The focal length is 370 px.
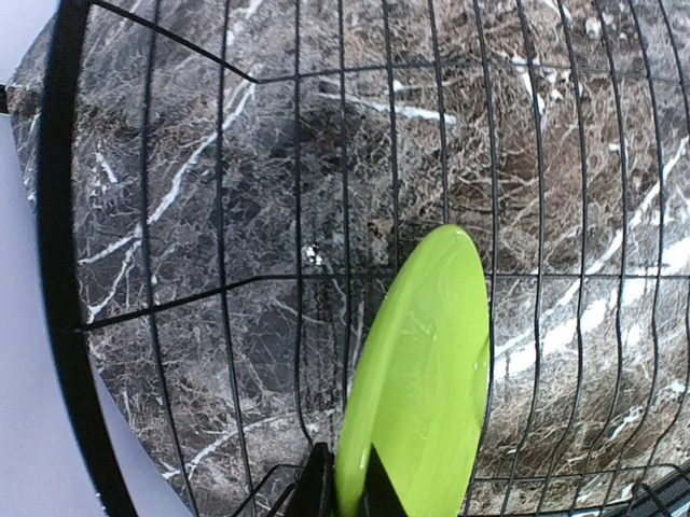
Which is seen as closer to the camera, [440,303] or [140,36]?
[440,303]

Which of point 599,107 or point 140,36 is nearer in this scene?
point 599,107

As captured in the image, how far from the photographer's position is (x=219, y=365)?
255 mm

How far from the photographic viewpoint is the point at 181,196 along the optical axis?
24.7 cm

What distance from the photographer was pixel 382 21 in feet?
0.653

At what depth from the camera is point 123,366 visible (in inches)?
11.18

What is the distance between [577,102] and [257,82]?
20.5 centimetres

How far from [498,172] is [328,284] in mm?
122

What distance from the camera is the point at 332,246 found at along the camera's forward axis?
224 millimetres

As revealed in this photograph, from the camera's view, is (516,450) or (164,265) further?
(164,265)

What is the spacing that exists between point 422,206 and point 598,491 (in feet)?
0.844

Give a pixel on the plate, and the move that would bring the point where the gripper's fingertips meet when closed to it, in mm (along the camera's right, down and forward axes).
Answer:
(426,377), offset (32, -9, 41)

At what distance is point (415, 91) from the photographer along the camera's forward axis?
20.0cm

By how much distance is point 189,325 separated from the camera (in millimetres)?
258

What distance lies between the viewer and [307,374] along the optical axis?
0.238 meters

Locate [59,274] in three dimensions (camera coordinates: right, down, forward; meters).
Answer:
(-0.086, 0.004, 0.093)

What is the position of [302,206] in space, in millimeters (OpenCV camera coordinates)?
(-21, -33, 225)

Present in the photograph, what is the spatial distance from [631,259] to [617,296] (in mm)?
25
